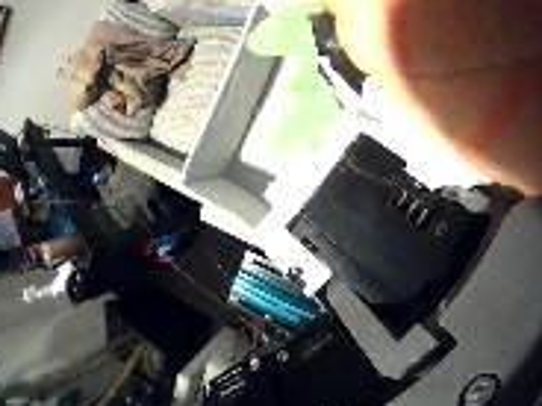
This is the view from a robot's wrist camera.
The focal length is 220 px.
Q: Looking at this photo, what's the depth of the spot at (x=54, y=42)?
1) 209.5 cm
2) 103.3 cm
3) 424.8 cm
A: 2
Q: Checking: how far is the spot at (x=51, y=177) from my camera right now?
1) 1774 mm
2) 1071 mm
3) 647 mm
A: 3
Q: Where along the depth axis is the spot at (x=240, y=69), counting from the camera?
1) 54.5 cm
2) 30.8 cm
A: 2
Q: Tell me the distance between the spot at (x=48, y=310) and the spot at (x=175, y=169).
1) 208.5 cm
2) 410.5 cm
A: 1
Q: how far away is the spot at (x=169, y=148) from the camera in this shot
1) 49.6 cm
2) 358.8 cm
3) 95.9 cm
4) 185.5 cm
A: 3
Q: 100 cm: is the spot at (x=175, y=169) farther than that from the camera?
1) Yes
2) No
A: 2
